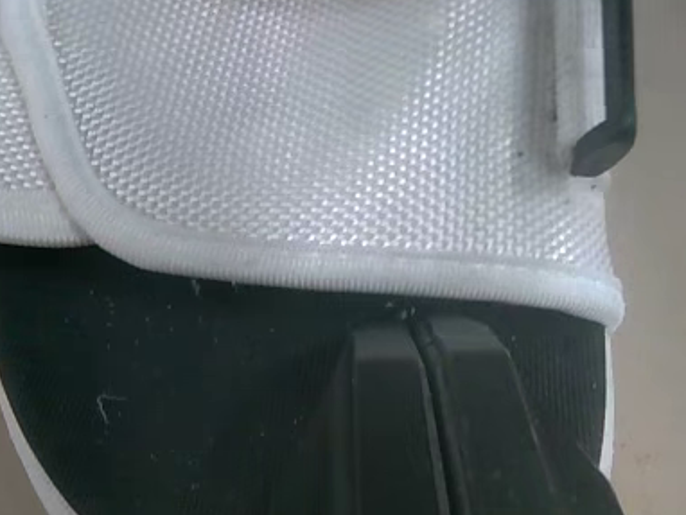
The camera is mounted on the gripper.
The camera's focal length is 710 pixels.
**Question:** Tell me the distance between the camera and the spot at (x=51, y=87).
**Answer:** Close to 10.7 cm.

**Question:** What's the distance to the black insole at (x=169, y=417) from the camera position?
**Answer:** About 9.5 cm.

**Question:** Can you tell how much farther the camera is from the spot at (x=97, y=205) than from the spot at (x=431, y=460)?
**Answer:** About 4.1 cm.

